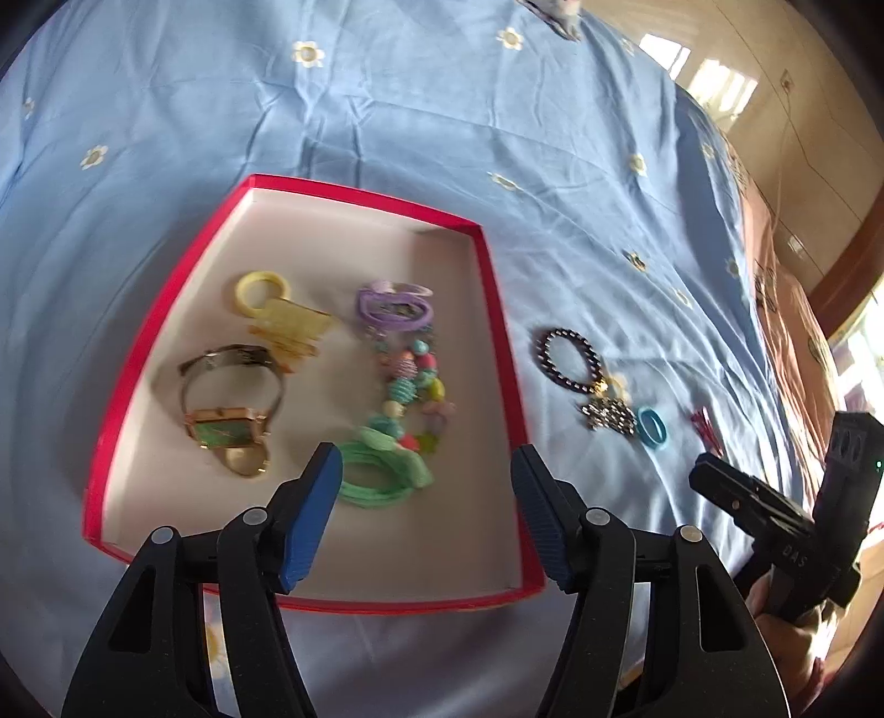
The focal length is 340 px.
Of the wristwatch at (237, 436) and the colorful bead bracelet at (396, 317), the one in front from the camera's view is the wristwatch.
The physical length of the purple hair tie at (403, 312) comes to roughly 49 millimeters.
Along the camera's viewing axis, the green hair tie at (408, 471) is 161 millimeters out.
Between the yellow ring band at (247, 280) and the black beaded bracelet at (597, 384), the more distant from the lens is the black beaded bracelet.
